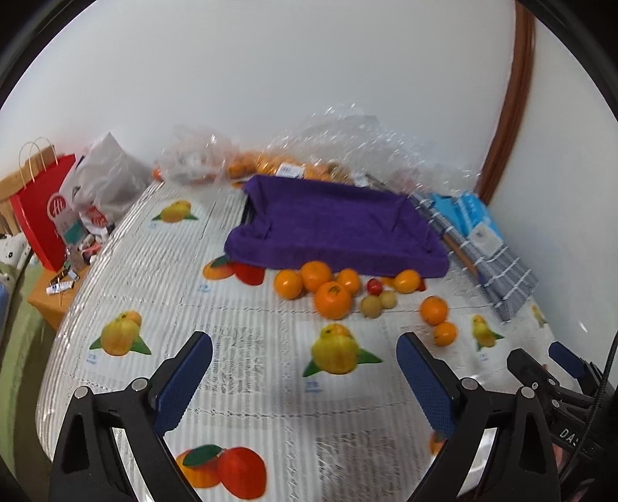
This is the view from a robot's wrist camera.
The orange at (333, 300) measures 0.042 metres across.
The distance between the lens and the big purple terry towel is 0.399 metres.
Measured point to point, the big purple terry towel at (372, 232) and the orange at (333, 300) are 0.196 metres apart.
